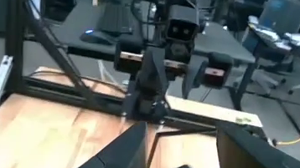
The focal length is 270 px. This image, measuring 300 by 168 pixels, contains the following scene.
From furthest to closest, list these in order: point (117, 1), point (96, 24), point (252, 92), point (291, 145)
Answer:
1. point (252, 92)
2. point (291, 145)
3. point (117, 1)
4. point (96, 24)

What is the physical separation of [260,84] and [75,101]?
3.165m

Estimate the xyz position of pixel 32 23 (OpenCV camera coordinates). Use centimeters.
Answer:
(-28.9, -14.9, 67.8)

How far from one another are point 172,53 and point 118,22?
35.07 inches

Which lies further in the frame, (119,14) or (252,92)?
(252,92)

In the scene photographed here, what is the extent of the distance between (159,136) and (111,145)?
2.153ft

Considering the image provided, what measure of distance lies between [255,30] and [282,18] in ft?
2.792

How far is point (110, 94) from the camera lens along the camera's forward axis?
86.2 cm

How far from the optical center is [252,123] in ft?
2.934

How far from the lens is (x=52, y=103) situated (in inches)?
29.72

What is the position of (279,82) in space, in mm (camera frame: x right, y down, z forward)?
(1788, -23, 3666)

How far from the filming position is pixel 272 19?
10.829ft

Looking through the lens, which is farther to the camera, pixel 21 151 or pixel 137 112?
pixel 137 112

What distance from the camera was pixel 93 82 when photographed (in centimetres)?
91.4

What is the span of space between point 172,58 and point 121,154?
0.367 m

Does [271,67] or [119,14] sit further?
[271,67]

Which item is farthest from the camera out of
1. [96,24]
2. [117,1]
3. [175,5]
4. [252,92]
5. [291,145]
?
[252,92]

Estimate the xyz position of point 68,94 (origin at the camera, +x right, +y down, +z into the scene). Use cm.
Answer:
(-23.4, 2.9, 79.0)

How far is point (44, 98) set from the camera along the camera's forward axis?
0.762 meters

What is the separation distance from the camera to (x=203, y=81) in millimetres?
448

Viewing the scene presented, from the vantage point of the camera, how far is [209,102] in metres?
2.820

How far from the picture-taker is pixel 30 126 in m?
0.655

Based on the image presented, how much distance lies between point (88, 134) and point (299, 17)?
3.335 meters
